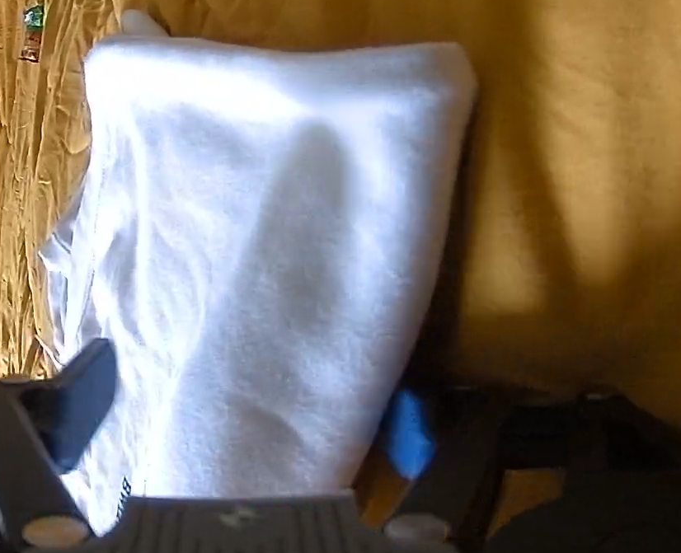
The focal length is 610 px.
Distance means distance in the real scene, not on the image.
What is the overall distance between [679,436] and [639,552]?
0.03 m

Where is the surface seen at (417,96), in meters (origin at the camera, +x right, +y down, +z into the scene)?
(0.013, -0.030, 0.099)

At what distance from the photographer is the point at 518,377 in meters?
0.11

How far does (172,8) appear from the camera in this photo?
0.25m

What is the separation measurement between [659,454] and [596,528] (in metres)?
0.03

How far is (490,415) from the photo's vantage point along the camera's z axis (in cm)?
8.9

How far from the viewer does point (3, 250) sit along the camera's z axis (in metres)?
1.08

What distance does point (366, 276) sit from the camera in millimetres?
110

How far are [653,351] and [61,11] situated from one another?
65.8cm

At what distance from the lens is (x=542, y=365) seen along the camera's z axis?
106 mm

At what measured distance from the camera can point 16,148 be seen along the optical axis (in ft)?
3.34

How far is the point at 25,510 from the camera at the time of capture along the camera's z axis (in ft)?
0.19

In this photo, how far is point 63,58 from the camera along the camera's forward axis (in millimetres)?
472

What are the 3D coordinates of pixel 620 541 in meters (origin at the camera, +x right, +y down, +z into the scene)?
(0.031, 0.029, 0.058)

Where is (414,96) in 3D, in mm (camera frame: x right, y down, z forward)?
(13, -29, 100)
